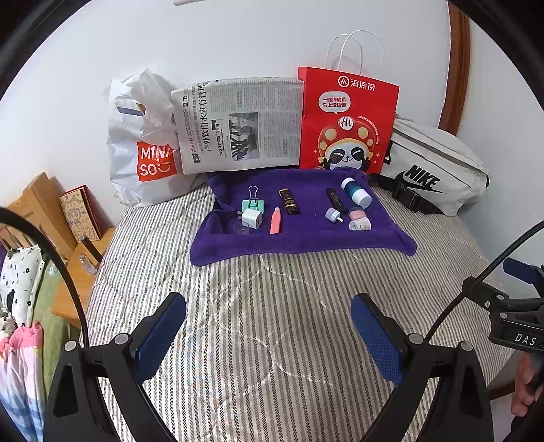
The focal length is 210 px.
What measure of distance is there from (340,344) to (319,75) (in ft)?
1.54

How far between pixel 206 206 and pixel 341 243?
285mm

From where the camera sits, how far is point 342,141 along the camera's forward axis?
16.57 inches

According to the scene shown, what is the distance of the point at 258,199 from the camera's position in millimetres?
437

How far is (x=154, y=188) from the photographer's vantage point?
39.6 centimetres

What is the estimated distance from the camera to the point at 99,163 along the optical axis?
0.48m

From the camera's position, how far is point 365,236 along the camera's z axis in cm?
32.4

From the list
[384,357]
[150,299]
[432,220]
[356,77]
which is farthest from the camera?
[432,220]

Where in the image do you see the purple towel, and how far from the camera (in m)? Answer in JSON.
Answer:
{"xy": [306, 238], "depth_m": 0.320}

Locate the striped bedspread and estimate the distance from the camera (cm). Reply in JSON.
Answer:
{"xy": [272, 306], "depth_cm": 27.7}

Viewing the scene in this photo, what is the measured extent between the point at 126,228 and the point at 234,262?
0.894 feet

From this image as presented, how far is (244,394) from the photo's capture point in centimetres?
19.1

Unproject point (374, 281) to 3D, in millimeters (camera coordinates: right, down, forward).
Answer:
(171, 73, 298)

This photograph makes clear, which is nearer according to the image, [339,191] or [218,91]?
[218,91]

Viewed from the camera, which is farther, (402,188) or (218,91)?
(402,188)

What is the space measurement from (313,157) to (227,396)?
0.48m

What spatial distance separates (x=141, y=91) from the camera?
0.786 ft

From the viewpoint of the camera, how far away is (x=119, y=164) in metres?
0.35

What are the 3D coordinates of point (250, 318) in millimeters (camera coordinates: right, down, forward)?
(-23, 110, 264)
